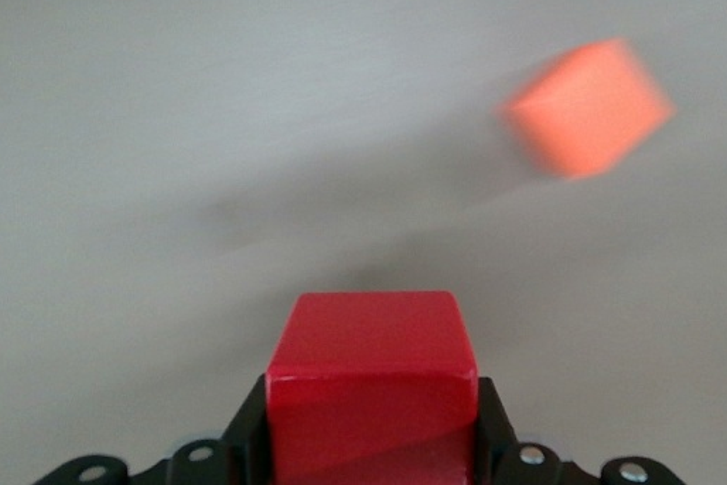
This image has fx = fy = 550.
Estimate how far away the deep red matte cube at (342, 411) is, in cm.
13.3
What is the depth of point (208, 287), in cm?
30.8
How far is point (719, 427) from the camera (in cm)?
35.0
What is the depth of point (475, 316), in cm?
32.5
